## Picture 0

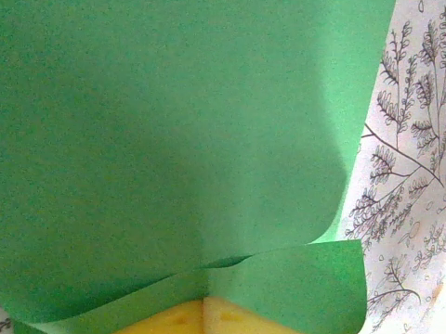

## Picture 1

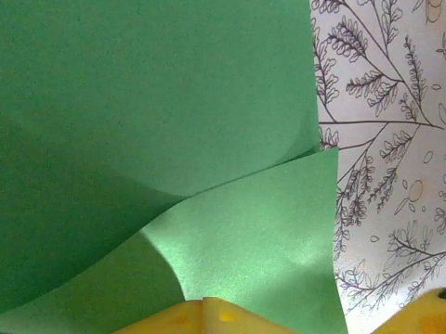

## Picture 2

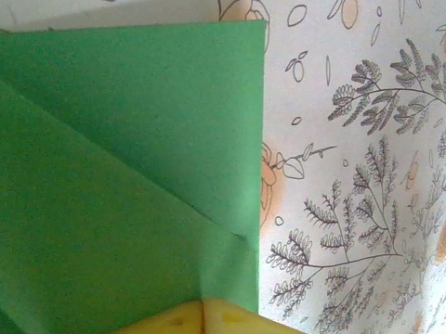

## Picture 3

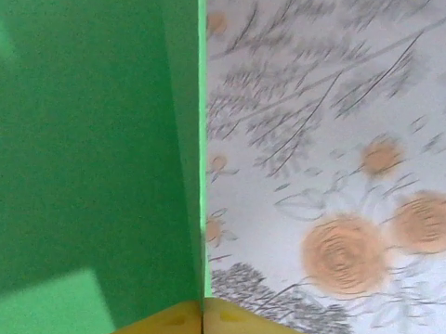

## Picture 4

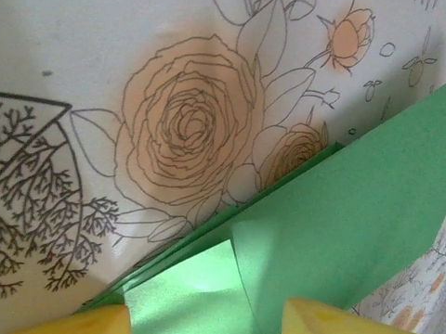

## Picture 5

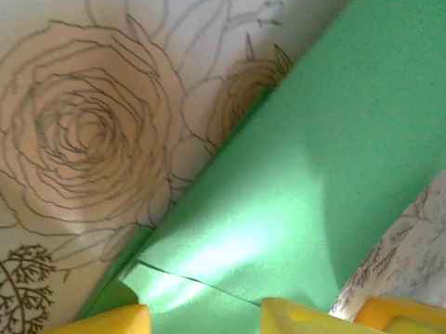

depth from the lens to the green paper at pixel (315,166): 4.4 inches
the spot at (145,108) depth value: 2.9 inches
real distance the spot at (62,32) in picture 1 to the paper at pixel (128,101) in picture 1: 0.7 inches
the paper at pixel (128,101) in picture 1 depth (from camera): 2.9 inches
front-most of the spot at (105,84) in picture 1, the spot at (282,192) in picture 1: the spot at (105,84) in picture 1
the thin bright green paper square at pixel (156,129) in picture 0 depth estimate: 2.6 inches
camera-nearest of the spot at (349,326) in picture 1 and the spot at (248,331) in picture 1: the spot at (248,331) in picture 1
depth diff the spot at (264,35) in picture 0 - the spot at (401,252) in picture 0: -3.8 inches
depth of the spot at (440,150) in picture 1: 5.9 inches
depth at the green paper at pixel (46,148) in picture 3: 4.6 inches
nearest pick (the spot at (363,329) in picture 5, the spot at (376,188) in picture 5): the spot at (363,329) in picture 5
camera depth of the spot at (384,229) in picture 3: 7.3 inches
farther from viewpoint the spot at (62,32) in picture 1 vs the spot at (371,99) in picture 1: the spot at (371,99) in picture 1
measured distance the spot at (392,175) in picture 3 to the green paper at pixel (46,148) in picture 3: 6.3 inches
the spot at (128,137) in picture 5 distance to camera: 2.9 inches
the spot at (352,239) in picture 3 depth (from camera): 7.5 inches
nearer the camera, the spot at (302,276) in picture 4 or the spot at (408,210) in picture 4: the spot at (302,276) in picture 4
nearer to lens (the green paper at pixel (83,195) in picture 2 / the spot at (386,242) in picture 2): the green paper at pixel (83,195) in picture 2
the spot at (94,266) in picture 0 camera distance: 2.6 inches
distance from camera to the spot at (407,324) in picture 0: 8.7 inches
